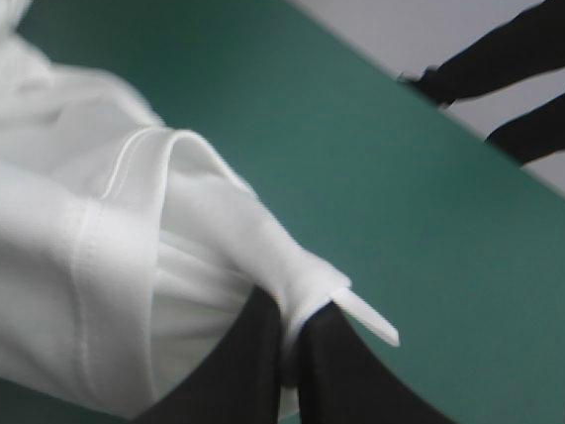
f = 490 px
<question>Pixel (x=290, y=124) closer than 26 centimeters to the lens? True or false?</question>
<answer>False</answer>
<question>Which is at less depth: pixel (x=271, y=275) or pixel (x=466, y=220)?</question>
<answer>Pixel (x=271, y=275)</answer>
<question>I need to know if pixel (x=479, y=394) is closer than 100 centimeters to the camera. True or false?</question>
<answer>True</answer>
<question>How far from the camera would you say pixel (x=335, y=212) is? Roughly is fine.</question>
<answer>Approx. 54 centimeters</answer>
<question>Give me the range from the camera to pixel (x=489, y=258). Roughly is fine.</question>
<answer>Approx. 58 centimeters</answer>
